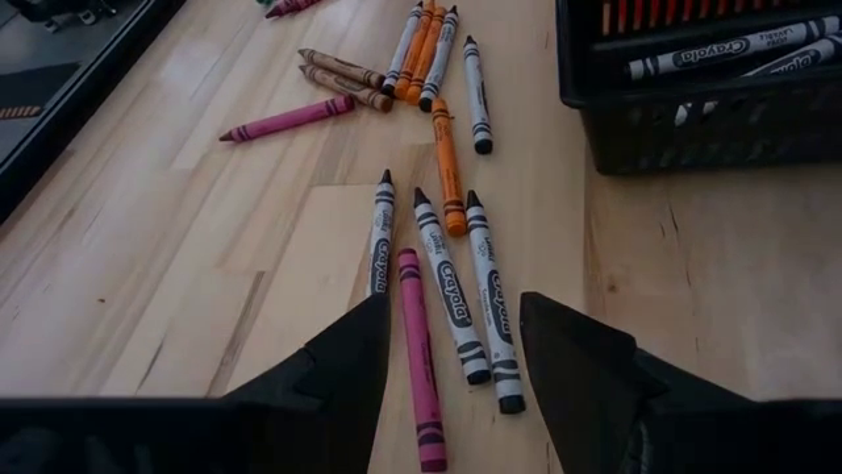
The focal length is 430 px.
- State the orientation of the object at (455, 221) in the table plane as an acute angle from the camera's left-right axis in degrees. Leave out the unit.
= 86
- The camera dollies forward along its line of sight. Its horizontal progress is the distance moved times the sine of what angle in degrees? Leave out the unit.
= 38
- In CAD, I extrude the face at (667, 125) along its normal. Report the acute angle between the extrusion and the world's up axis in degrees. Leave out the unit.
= 79
